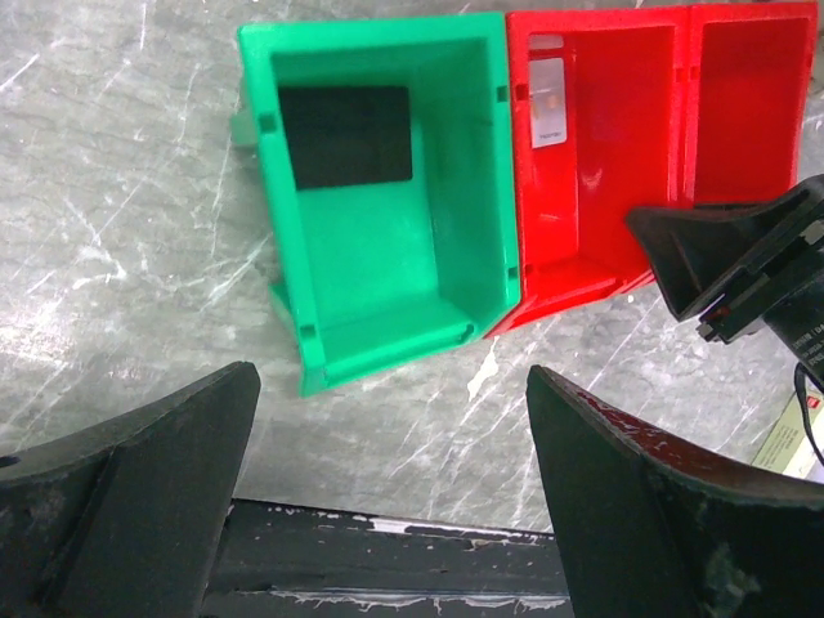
Tell me: which way should the gripper move sideways to avoid the dark rectangle, left or right? Answer in JSON.
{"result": "right"}
Does the straight-line distance between the gripper's fingertips and the green bin at (386, 245) exceed 44 cm? Answer in JSON.
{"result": false}
To place the dark rectangle at the green bin at (386, 245), would a person move it down or up in the picture? Answer in JSON.
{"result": "down"}
